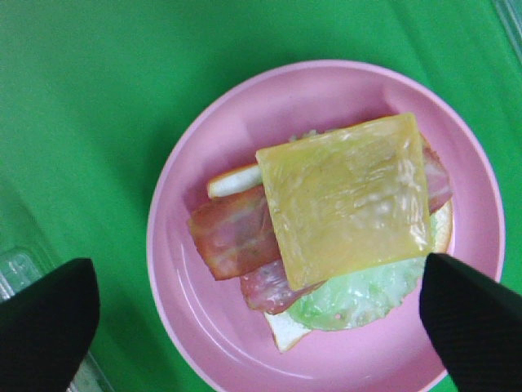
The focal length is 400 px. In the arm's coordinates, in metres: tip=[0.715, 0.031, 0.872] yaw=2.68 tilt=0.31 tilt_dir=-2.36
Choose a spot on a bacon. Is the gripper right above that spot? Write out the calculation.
Bacon: at (267, 291)
Where the gripper would land: (235, 220)
Error right in the picture ~ 0.019 m
Error up in the picture ~ -0.042 m
Picture right, in the arm's axes = (cos(yaw), sin(yaw)) = (cos(2.68), sin(2.68)) = (-0.895, 0.445)
Picture up, in the arm's axes = (-sin(yaw), cos(yaw)) = (-0.445, -0.895)
Move = error right * picture right + error up * picture up = 0.019 * (-0.895, 0.445) + (-0.042) * (-0.445, -0.895) = (0.002, 0.046) m
Target = tip + move = (0.715, 0.031) + (0.002, 0.046) = (0.717, 0.077) m
Distance to move = sqrt(0.002**2 + 0.046**2) = 0.046 m
Lined up (within 0.02 m)? 0.046 >= 0.02, so no
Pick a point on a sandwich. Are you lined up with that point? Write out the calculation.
Sandwich: at (325, 228)
Where the gripper would land: (235, 220)
Error right in the picture ~ 0.048 m
Error up in the picture ~ -0.002 m
Picture right, in the arm's axes = (cos(yaw), sin(yaw)) = (cos(2.68), sin(2.68)) = (-0.895, 0.445)
Picture up, in the arm's axes = (-sin(yaw), cos(yaw)) = (-0.445, -0.895)
Move = error right * picture right + error up * picture up = 0.048 * (-0.895, 0.445) + (-0.002) * (-0.445, -0.895) = (-0.042, 0.023) m
Target = tip + move = (0.715, 0.031) + (-0.042, 0.023) = (0.673, 0.054) m
Distance to move = sqrt((-0.042)**2 + 0.023**2) = 0.048 m
Lined up (within 0.02 m)? 0.048 >= 0.02, so no
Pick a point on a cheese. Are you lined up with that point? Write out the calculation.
Cheese: at (347, 188)
Where the gripper would land: (235, 220)
Error right in the picture ~ 0.060 m
Error up in the picture ~ 0.021 m
Picture right, in the arm's axes = (cos(yaw), sin(yaw)) = (cos(2.68), sin(2.68)) = (-0.895, 0.445)
Picture up, in the arm's axes = (-sin(yaw), cos(yaw)) = (-0.445, -0.895)
Move = error right * picture right + error up * picture up = 0.060 * (-0.895, 0.445) + 0.021 * (-0.445, -0.895) = (-0.063, 0.008) m
Target = tip + move = (0.715, 0.031) + (-0.063, 0.008) = (0.652, 0.039) m
Distance to move = sqrt((-0.063)**2 + 0.008**2) = 0.064 m
Lined up (within 0.02 m)? 0.064 >= 0.02, so no
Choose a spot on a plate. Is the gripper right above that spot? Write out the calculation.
Plate: at (223, 338)
Where the gripper would land: (235, 220)
Error right in the picture ~ -0.005 m
Error up in the picture ~ -0.076 m
Picture right, in the arm's axes = (cos(yaw), sin(yaw)) = (cos(2.68), sin(2.68)) = (-0.895, 0.445)
Picture up, in the arm's axes = (-sin(yaw), cos(yaw)) = (-0.445, -0.895)
Move = error right * picture right + error up * picture up = -0.005 * (-0.895, 0.445) + (-0.076) * (-0.445, -0.895) = (0.038, 0.066) m
Target = tip + move = (0.715, 0.031) + (0.038, 0.066) = (0.753, 0.097) m
Distance to move = sqrt(0.038**2 + 0.066**2) = 0.076 m
Lined up (within 0.02 m)? 0.076 >= 0.02, so no
